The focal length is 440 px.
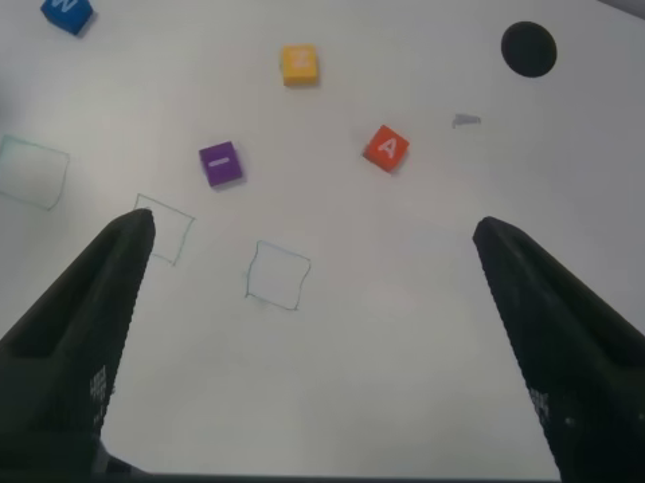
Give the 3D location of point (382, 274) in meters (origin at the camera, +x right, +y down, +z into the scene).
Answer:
(0.052, 0.030, 0.399)

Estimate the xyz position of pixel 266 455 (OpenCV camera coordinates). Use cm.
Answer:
(-4.7, 18.0, 36.0)

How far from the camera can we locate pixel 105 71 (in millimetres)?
369

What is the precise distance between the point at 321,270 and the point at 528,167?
0.228m

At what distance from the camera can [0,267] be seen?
1.092 ft

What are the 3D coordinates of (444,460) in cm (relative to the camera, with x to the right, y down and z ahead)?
(10.5, 19.3, 39.0)

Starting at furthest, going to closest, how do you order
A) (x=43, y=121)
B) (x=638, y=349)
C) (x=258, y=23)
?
(x=258, y=23), (x=43, y=121), (x=638, y=349)

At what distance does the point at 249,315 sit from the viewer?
0.370 m

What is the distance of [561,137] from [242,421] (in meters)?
0.404

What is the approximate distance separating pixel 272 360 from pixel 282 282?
6.7 centimetres

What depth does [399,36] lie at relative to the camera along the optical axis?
1.410ft

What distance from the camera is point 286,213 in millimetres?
387

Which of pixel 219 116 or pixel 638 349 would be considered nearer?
pixel 638 349

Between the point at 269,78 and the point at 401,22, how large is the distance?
0.143 meters

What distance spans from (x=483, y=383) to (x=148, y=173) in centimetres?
35.1

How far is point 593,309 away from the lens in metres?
0.095

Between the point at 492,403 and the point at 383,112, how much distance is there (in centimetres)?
28.4

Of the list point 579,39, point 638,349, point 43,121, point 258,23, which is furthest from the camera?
point 579,39

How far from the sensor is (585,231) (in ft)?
1.458

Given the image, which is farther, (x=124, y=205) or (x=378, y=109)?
(x=378, y=109)

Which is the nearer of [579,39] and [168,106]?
[168,106]

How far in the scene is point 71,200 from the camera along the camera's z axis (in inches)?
13.80

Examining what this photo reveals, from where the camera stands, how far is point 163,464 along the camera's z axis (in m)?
0.342
